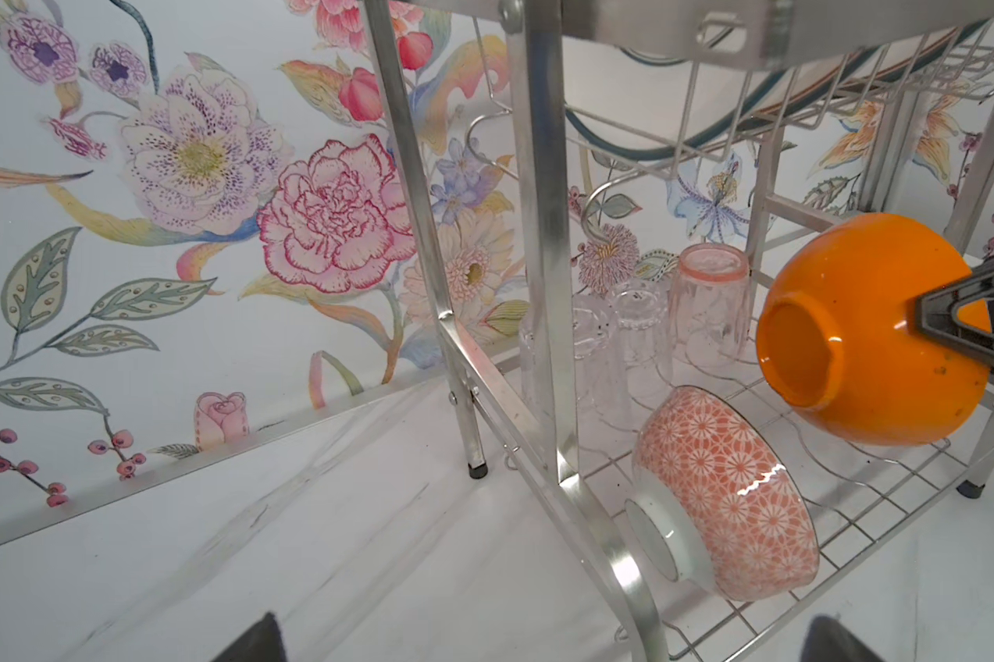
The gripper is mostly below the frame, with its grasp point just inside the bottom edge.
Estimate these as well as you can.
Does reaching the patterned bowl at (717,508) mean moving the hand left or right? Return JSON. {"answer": "right"}
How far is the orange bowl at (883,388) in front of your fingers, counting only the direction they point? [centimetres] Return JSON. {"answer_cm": 14.2}
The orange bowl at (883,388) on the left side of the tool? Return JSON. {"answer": false}
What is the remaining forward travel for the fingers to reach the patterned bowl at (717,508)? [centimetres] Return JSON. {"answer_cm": 12.8}
